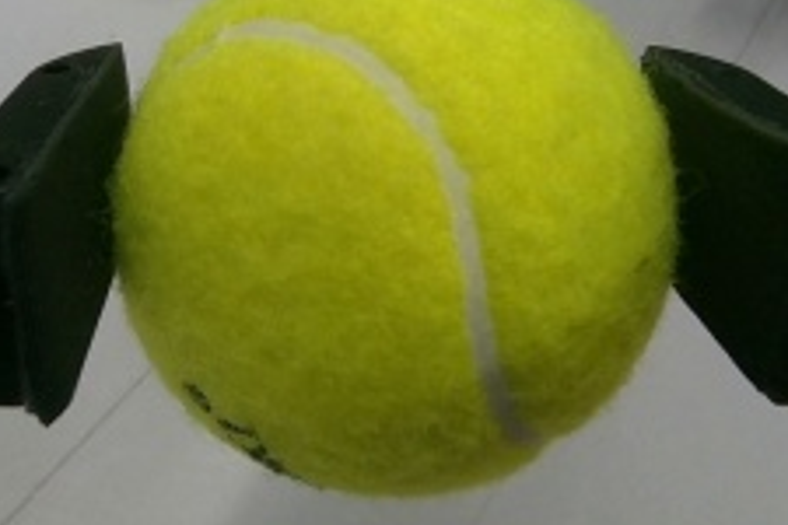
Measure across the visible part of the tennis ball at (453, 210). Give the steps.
True span ≈ 6.7 cm
Edges: (116, 238), (671, 192)
Span in pixels = √((671 - 116)² + (238 - 192)²) = 557 px
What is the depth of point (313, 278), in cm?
7.9
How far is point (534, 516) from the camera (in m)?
0.200
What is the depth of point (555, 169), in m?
0.078
